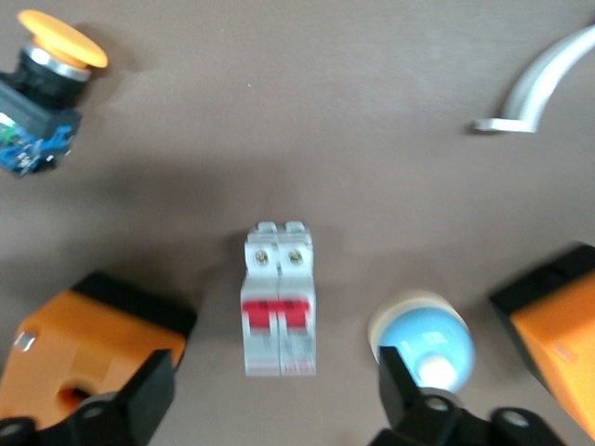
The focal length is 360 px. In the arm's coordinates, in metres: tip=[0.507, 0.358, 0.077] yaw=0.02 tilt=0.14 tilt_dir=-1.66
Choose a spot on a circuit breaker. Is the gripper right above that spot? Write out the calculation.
Circuit breaker: at (279, 300)
Going straight down, the gripper lands at: (277, 339)
Error right in the picture ≈ 0.001 m
Error up in the picture ≈ 0.021 m
Picture right, in the arm's axes = (cos(yaw), sin(yaw)) = (cos(0.02), sin(0.02)) = (1.000, 0.020)
Picture up, in the arm's axes = (-sin(yaw), cos(yaw)) = (-0.020, 1.000)
Move = error right * picture right + error up * picture up = 0.001 * (1.000, 0.020) + 0.021 * (-0.020, 1.000) = (0.001, 0.021) m
New position = tip + move = (0.507, 0.358) + (0.001, 0.021) = (0.508, 0.379) m
Length of the move = sqrt(0.001^2 + 0.021^2) = 0.021 m
Lined up (within 0.02 m)? 0.021 >= 0.02, so no
